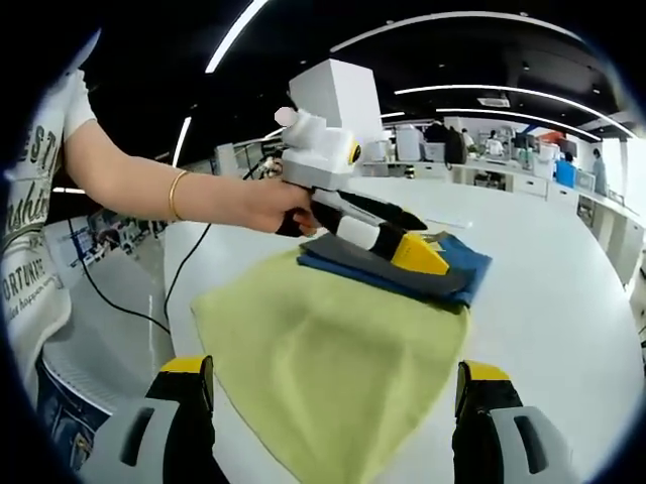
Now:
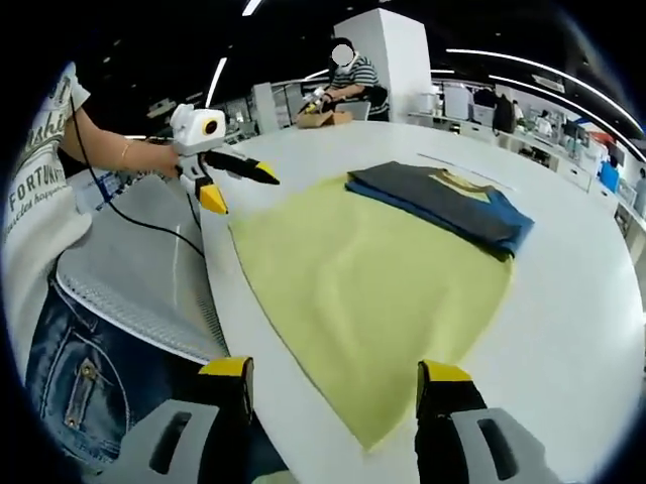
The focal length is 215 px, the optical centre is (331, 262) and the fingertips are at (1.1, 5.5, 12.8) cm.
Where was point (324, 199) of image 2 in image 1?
[278, 274]
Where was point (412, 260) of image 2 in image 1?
[361, 333]
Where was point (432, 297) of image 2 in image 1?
[384, 368]
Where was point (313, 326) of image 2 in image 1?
[270, 406]
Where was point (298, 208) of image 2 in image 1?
[253, 287]
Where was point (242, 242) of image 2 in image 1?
[204, 325]
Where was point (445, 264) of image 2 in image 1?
[395, 332]
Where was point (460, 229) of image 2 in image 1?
[411, 290]
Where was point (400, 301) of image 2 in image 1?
[351, 378]
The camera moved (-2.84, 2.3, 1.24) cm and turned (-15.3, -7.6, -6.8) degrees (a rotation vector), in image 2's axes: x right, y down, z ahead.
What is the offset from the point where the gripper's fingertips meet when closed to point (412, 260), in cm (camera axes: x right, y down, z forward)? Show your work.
Same point in image 1: (361, 333)
Lens distortion: too large to triangulate
Depth by eye ≈ 21.3 cm
Right of the camera ≈ 8.4 cm
Down from the camera ≈ -0.2 cm
From the fingertips = (right, down, depth) - fingertips = (8.4, -0.2, 21.3) - (1.1, 5.5, 12.8) = (7.3, -5.7, 8.5) cm
Would the fingertips close on that exact spot? no
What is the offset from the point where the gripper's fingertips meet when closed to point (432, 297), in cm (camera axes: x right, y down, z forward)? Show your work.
Same point in image 1: (384, 368)
Lens distortion: too large to triangulate
Depth by eye ≈ 17.6 cm
Right of the camera ≈ 9.0 cm
Down from the camera ≈ 3.2 cm
From the fingertips = (right, down, depth) - fingertips = (9.0, 3.2, 17.6) - (1.1, 5.5, 12.8) = (7.9, -2.3, 4.8) cm
Would the fingertips close on that exact spot? no
